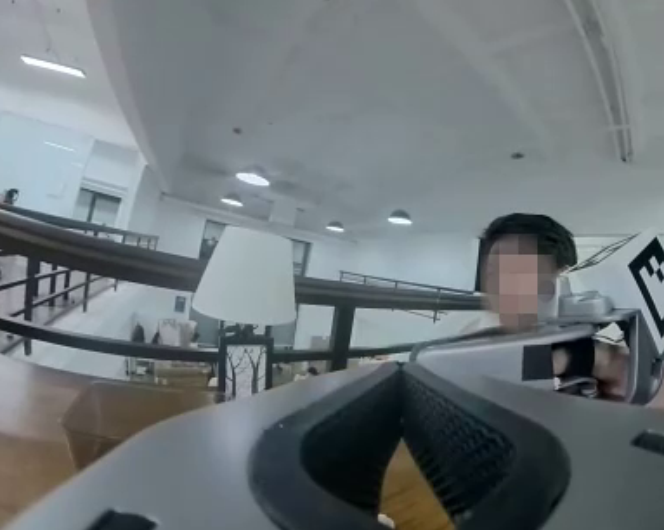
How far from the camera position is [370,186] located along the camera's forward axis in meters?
4.929

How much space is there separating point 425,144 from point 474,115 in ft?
2.973

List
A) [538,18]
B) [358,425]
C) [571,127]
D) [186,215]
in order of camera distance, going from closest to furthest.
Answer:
[358,425]
[538,18]
[571,127]
[186,215]

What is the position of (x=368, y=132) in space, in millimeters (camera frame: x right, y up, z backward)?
(467, 1943, -3528)

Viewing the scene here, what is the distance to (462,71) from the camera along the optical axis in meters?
2.127

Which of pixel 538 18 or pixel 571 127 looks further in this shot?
pixel 571 127

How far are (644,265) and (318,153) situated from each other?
15.227 ft

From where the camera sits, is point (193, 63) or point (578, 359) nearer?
point (578, 359)

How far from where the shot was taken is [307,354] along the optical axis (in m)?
0.805

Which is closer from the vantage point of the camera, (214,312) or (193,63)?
(214,312)

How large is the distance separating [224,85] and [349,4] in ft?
6.687

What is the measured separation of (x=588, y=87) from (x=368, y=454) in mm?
3753

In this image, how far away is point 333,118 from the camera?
3.399m

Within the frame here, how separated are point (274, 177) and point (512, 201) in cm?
486.2

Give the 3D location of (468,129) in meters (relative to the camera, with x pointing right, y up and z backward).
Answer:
(1.783, 1.852, -2.900)

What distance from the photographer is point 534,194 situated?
378.7 centimetres

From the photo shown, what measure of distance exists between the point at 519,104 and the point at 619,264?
353.5 cm

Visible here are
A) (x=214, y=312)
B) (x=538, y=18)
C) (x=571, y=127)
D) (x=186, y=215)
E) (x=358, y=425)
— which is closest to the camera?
(x=358, y=425)

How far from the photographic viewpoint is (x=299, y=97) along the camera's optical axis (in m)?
3.125

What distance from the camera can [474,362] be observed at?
0.372 feet

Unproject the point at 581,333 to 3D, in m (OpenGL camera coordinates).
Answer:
(0.127, -0.041, -0.097)

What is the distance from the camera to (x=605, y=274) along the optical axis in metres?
0.102

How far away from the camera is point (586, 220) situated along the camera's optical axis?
3.634 m
